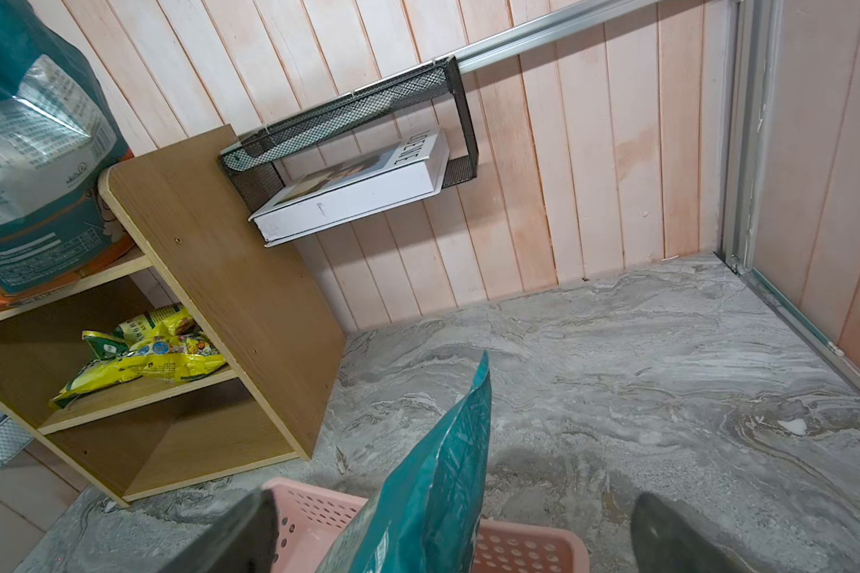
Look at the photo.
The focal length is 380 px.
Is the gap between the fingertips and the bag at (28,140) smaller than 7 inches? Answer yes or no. No
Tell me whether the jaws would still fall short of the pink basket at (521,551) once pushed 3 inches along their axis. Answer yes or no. Yes
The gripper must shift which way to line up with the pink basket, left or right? Right
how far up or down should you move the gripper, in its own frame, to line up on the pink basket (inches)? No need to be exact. Down 9 inches
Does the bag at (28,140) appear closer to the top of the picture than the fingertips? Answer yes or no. Yes
